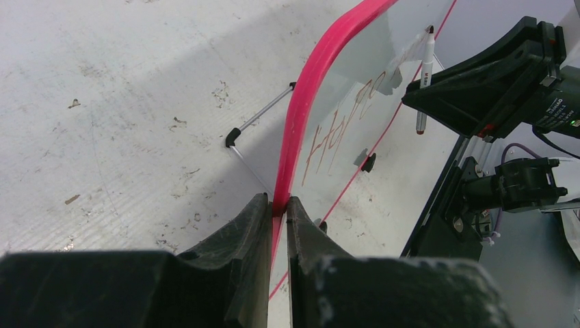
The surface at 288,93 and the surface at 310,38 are 0.12 meters apart.
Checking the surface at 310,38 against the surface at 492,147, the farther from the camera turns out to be the surface at 492,147.
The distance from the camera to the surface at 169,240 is 0.29 meters.
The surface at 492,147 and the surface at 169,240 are 0.75 meters apart.
